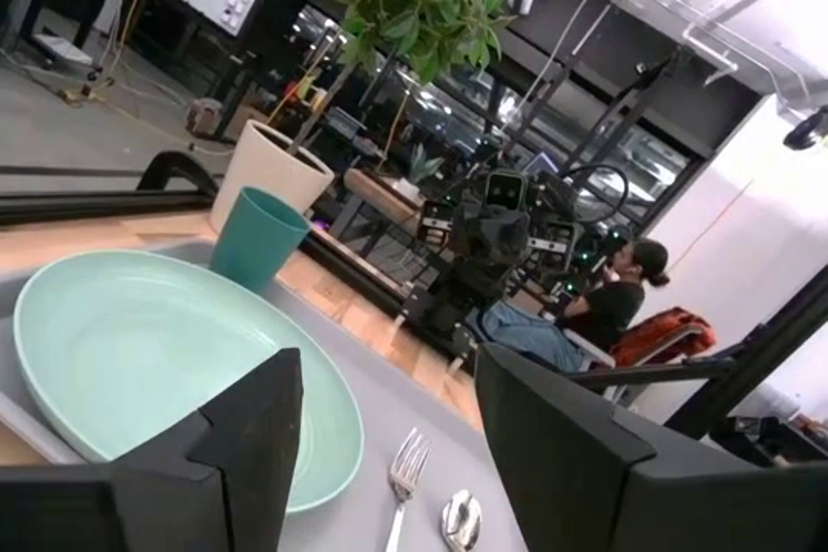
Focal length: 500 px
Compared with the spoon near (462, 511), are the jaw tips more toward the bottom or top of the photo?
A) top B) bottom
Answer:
A
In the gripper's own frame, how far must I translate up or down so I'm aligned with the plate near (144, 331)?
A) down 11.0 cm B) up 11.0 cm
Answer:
A
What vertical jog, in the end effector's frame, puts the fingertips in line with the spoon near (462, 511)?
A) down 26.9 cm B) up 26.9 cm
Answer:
A
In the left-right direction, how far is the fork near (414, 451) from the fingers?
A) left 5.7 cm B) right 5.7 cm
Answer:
B
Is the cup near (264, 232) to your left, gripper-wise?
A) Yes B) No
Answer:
A
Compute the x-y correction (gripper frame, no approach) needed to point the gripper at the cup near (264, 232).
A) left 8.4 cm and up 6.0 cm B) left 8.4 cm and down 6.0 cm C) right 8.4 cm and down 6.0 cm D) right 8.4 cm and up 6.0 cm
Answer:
B
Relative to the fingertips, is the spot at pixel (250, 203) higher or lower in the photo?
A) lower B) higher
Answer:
B
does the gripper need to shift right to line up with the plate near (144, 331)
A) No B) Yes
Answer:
A
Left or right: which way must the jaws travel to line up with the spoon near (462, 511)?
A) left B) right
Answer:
B
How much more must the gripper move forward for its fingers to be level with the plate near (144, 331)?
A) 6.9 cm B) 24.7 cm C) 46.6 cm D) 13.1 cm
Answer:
B
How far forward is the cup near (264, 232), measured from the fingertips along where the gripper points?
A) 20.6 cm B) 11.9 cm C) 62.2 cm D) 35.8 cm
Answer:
D
